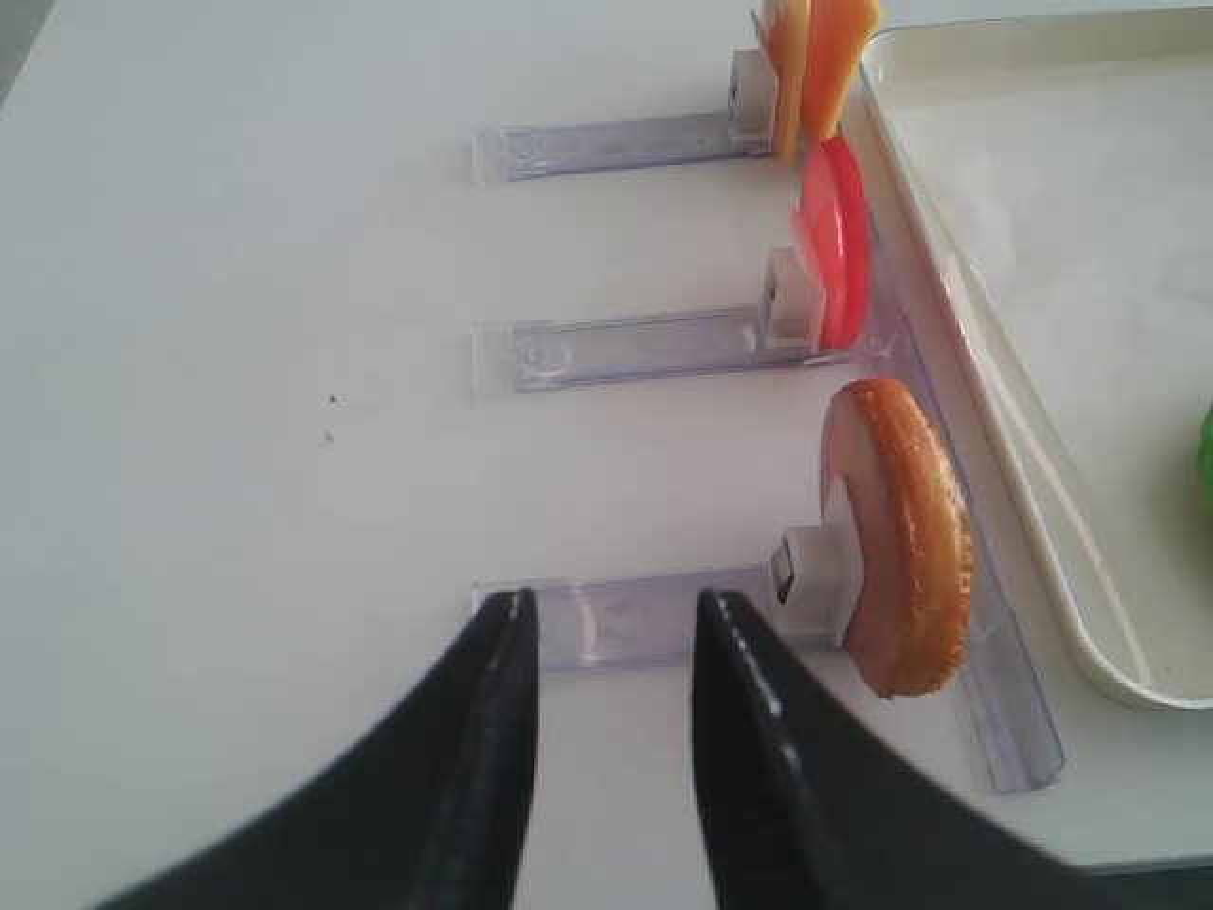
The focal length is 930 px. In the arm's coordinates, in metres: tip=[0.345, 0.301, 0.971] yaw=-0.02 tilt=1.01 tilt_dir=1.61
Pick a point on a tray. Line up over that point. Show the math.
Tray: pixel (1047, 143)
Where the gripper would land: (672, 894)
Offset right in the image: about 0.202 m
Offset up in the image: about 0.335 m
Image right, in the arm's axes = (cos(yaw), sin(yaw)) = (cos(-0.02), sin(-0.02)) = (1.000, -0.020)
Image up, in the arm's axes = (-sin(yaw), cos(yaw)) = (0.020, 1.000)
Move = offset right * image right + offset up * image up = 0.202 * (1.000, -0.020) + 0.335 * (0.020, 1.000) = (0.209, 0.331) m
Goal = tip + move = (0.345, 0.301) + (0.209, 0.331) = (0.554, 0.632) m
Length of the move = sqrt(0.209^2 + 0.331^2) = 0.391 m
Lined up before moving (within 0.02 m)? 0.391 >= 0.02, so no
